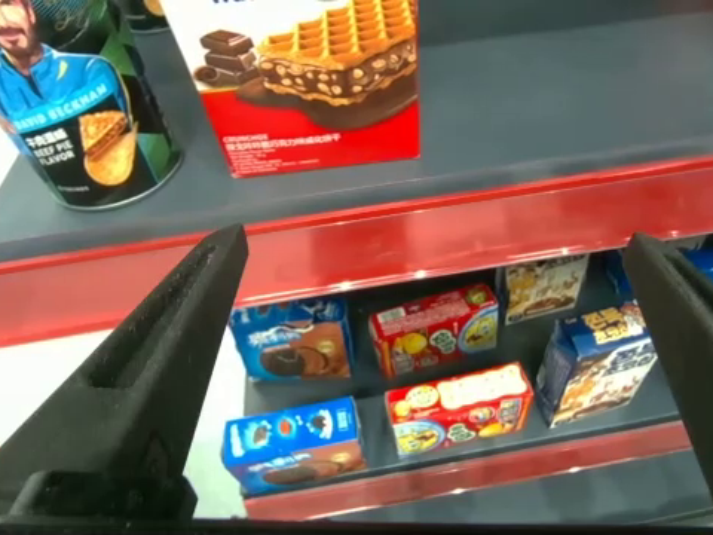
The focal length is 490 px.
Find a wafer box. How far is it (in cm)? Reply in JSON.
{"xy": [302, 64], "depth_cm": 19.9}
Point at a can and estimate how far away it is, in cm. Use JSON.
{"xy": [42, 54], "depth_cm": 18.1}
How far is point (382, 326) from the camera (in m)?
0.562
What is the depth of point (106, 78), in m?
0.197
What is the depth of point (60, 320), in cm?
22.8
